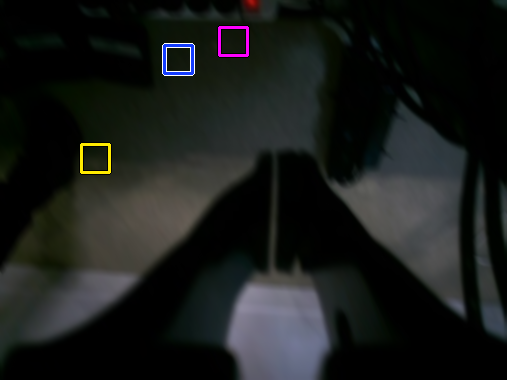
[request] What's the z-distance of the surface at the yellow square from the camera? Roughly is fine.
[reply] 78 cm.
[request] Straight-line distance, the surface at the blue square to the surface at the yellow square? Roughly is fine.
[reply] 36 cm.
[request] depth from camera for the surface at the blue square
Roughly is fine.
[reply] 59 cm.
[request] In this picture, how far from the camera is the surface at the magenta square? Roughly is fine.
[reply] 55 cm.
